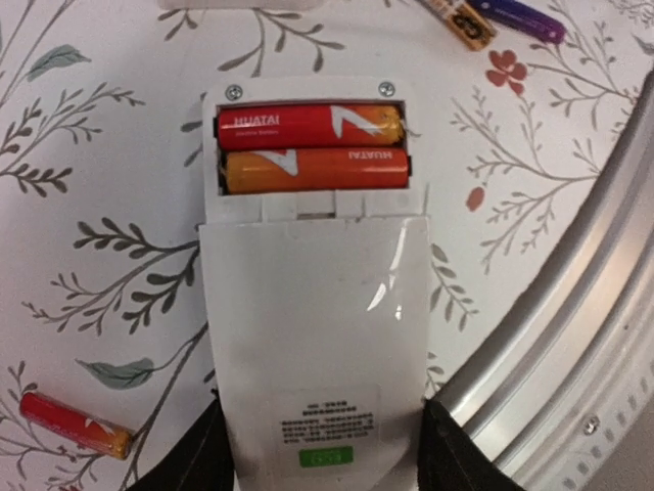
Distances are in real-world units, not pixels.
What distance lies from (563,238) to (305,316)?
0.10m

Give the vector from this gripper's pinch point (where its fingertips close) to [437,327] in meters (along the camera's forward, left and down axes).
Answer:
(0.010, -0.035, -0.024)

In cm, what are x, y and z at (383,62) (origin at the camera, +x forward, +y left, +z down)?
(9.5, -1.8, -5.4)

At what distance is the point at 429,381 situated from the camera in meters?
0.10

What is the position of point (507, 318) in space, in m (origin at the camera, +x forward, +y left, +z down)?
(0.108, -0.063, 0.027)

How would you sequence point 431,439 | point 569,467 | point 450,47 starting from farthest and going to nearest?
point 569,467 → point 450,47 → point 431,439

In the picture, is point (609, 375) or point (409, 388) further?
point (609, 375)

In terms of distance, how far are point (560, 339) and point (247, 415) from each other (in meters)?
0.12

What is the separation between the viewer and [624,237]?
0.372ft

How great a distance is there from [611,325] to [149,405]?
186 millimetres

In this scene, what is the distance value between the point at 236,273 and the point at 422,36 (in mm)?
91

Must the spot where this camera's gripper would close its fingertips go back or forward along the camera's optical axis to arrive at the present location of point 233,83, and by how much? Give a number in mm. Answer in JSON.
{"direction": "back", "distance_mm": 18}

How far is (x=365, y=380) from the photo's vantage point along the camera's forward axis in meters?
0.08

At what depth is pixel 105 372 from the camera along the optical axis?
91 millimetres

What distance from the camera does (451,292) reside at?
0.10 metres

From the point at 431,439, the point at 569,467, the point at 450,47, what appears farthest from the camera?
the point at 569,467

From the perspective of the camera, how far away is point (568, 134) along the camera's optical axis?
4.18 inches

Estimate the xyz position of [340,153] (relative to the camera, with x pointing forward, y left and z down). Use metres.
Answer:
(0.079, -0.004, -0.020)

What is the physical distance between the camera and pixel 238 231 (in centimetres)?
7.7

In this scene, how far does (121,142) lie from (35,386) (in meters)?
0.09

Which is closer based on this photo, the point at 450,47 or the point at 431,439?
the point at 431,439

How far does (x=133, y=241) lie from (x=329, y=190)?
0.191ft

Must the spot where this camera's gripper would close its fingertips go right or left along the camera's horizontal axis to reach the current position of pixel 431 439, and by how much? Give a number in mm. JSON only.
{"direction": "right", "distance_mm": 27}

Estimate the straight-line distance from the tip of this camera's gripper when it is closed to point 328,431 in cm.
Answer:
1.1

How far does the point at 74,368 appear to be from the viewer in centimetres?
8.9

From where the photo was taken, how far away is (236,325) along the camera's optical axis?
0.258ft

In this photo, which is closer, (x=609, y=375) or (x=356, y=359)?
(x=356, y=359)
